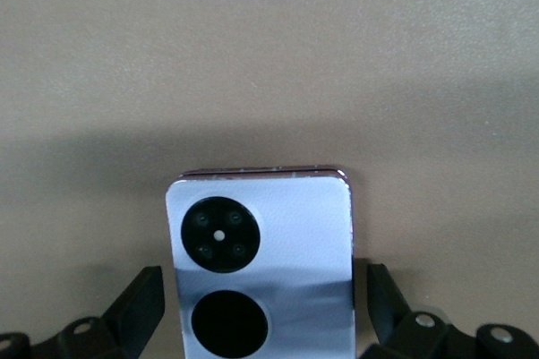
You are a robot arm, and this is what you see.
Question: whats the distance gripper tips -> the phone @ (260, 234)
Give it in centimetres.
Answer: 4.7 centimetres

